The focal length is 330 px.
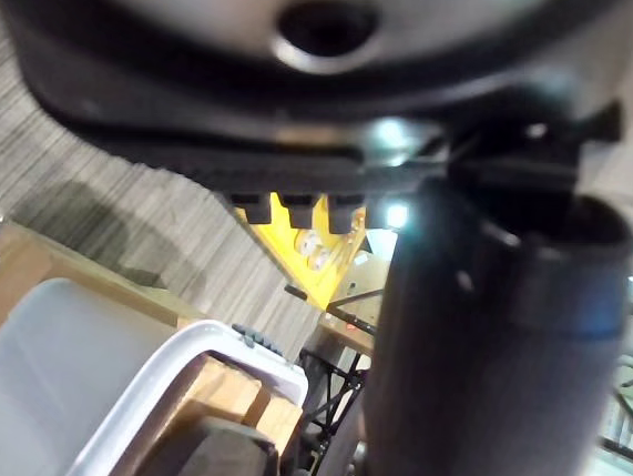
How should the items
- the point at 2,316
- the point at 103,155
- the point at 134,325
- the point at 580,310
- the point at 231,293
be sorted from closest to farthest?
the point at 580,310 < the point at 134,325 < the point at 2,316 < the point at 103,155 < the point at 231,293

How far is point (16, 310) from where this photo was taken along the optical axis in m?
0.492

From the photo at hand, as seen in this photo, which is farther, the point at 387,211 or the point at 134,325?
the point at 134,325

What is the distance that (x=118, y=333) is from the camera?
392mm

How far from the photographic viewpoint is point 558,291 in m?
0.040

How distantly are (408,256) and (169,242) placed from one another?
0.986 m

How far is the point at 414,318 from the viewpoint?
5.0 cm

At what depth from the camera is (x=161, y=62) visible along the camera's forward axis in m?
0.044

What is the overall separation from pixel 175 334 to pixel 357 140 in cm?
36.2

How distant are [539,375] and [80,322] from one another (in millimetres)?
514

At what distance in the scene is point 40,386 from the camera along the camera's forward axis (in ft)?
1.284

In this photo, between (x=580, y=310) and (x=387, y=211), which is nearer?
(x=580, y=310)

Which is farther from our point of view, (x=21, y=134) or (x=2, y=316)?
(x=21, y=134)

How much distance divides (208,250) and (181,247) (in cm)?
10.9

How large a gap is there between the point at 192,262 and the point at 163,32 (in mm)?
1066

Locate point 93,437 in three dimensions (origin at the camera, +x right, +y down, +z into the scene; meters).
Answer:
(-0.210, 0.189, 0.310)

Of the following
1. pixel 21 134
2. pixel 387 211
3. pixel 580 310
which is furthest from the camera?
pixel 21 134

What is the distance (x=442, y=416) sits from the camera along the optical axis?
0.046 metres

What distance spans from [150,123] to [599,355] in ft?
0.223

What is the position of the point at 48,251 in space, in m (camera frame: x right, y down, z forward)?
(-0.429, 0.022, 0.543)

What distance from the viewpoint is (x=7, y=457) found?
0.359 meters

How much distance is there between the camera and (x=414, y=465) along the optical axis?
5.0cm

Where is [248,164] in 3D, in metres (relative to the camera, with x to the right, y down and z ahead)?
(-0.011, -0.012, 0.058)
